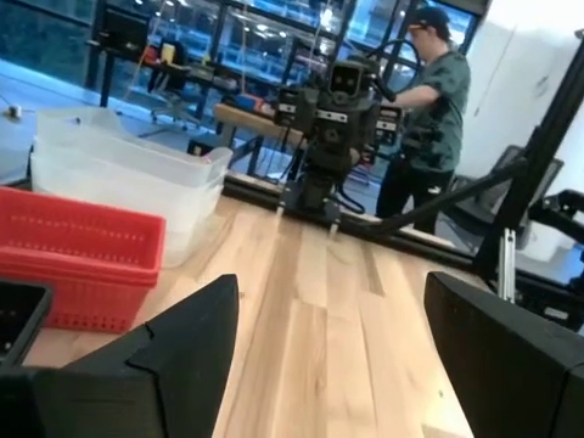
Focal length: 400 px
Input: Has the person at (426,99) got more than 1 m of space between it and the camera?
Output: yes
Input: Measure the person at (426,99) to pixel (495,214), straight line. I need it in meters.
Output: Close to 1.50 m.
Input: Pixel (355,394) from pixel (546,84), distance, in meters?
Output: Roughly 4.67 m in a straight line.
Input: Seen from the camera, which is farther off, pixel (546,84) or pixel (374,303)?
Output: That's pixel (546,84).
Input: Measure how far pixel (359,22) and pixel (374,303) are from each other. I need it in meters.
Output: It's about 3.93 m.
